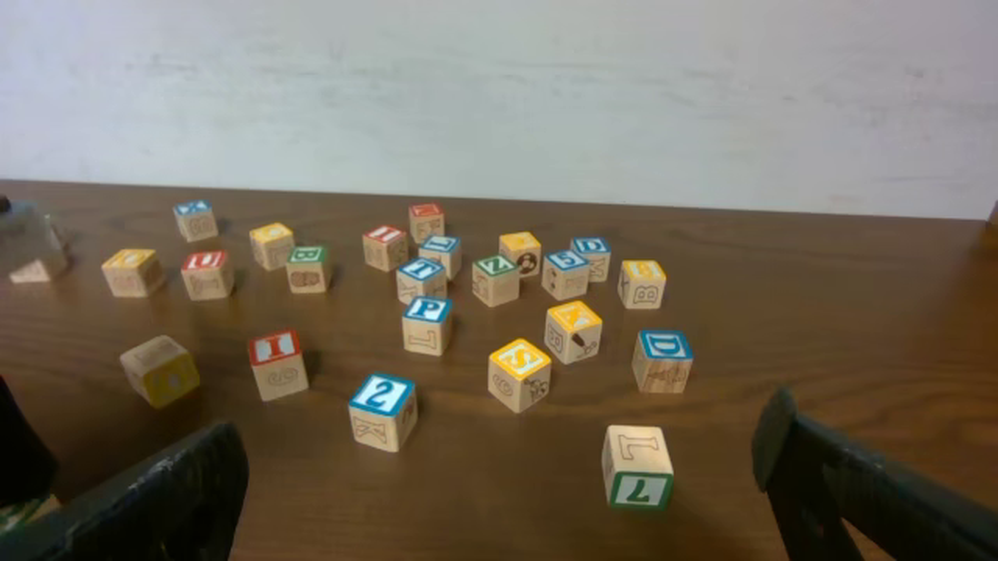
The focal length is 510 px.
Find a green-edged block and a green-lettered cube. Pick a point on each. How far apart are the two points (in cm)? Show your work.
Green-edged block: at (643, 490), depth ≈ 25.6 cm
Green-lettered cube: at (635, 452), depth ≈ 25.6 cm
Gap across the image ≈ 1.9 cm
Depth gap = 25.6 - 25.6 = 0.0 cm
Straight-line distance = √(gap across the image² + depth gap²) = √(1.9² + 0.0²) = 1.9 cm
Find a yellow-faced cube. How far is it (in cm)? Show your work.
Position in the image: (518, 363)
Edges: (496, 352), (541, 397)
Span in pixels = √((541 - 496)² + (397 - 352)²) = 64 px
True span ≈ 4.1 cm
Distance = focal length × true span / span in pixels = 510 × 4.1 / 64 = 32.7 cm
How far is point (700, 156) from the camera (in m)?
0.564
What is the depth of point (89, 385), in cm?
33.7
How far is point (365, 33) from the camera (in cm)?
52.3
